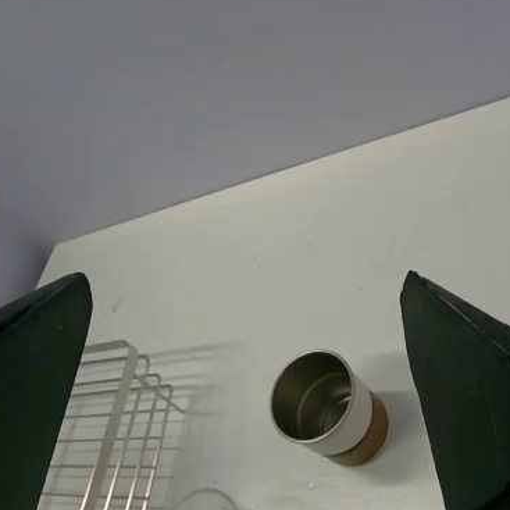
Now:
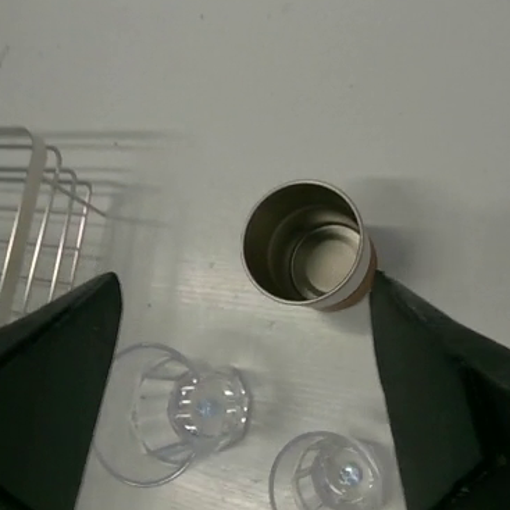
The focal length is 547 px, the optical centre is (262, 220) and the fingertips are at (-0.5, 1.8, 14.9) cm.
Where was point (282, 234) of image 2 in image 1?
[312, 401]
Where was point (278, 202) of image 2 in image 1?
[302, 371]
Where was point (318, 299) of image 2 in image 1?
[332, 432]
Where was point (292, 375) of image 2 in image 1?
out of view
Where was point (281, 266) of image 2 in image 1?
[313, 427]
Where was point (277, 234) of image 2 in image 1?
[305, 399]
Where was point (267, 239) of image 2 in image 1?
[296, 402]
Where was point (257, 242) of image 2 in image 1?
[286, 401]
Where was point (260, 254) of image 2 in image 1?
[290, 414]
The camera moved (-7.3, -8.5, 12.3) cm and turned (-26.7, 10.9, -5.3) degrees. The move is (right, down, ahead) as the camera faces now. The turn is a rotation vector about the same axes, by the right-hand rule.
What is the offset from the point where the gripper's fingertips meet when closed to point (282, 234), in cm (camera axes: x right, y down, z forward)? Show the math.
In image 1: (312, 401)
Lens distortion: small
Without the rotation = (312, 401) rotated by (26.7, -10.9, 5.3) degrees = (201, 138)
Disparity in y = 138 − 234 = -96 px
Pixels from centre = 138 − 220 = -82 px
Depth = (focal length × move down − pixels from centre × move ahead) ÷ disparity = (547 × (-8.5) − (-82) × 12.3) ÷ (-96) = (-4649.5 − (-1008.6)) ÷ (-96) = -3640.9 ÷ (-96) = 37.9 cm
Right of the camera = (x − centre x) × depth ÷ focal length = (282 − 262) × 37.9 ÷ 547 = 1.4 cm
Down from the camera = (y − centre y) × depth ÷ focal length = (234 − 220) × 37.9 ÷ 547 = 1.0 cm
Offset = (right, down, depth) − fingertips = (1.4, 1.0, 37.9) − (-0.5, 1.8, 14.9) = (1.9, -0.8, 23.0) cm
Between the fingers? no
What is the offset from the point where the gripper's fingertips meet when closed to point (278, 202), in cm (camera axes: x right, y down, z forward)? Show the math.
In image 1: (302, 371)
Lens distortion: small
Without the rotation = (302, 371) rotated by (26.7, -10.9, 5.3) degrees = (194, 109)
Disparity in y = 109 − 202 = -93 px
Pixels from centre = 109 − 220 = -111 px
Depth = (focal length × move down − pixels from centre × move ahead) ÷ disparity = (547 × (-8.5) − (-111) × 12.3) ÷ (-93) = (-4649.5 − (-1365.3)) ÷ (-93) = -3284.2 ÷ (-93) = 35.3 cm
Right of the camera = (x − centre x) × depth ÷ focal length = (278 − 262) × 35.3 ÷ 547 = 1.0 cm
Down from the camera = (y − centre y) × depth ÷ focal length = (202 − 220) × 35.3 ÷ 547 = -1.2 cm
Offset = (right, down, depth) − fingertips = (1.0, -1.2, 35.3) − (-0.5, 1.8, 14.9) = (1.5, -3.0, 20.4) cm
Between the fingers? no
